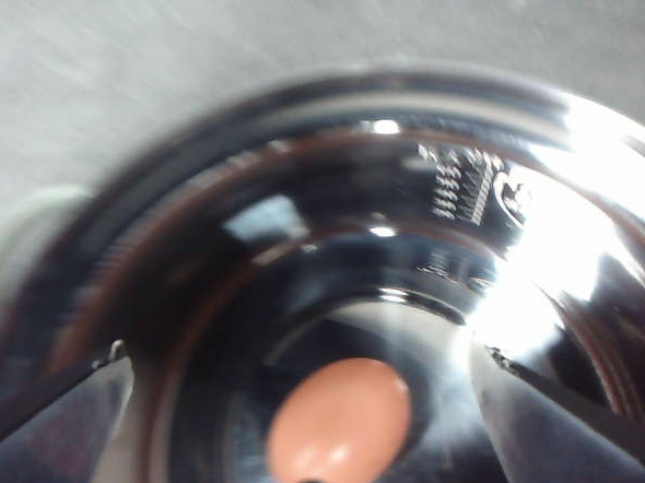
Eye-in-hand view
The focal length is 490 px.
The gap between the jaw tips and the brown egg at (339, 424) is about 50 mm.
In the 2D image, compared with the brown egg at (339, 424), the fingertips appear higher.
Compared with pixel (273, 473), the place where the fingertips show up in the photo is higher.
